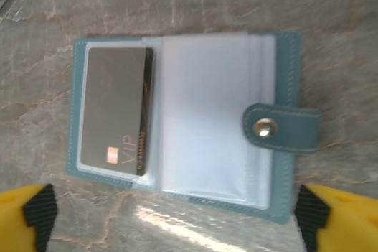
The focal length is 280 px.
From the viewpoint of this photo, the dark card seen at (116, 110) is 194 mm away.
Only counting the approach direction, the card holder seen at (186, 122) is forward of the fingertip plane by 77 mm.
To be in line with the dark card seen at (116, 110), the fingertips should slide 40 mm to the left.
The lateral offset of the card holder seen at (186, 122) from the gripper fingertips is 7 mm to the right.
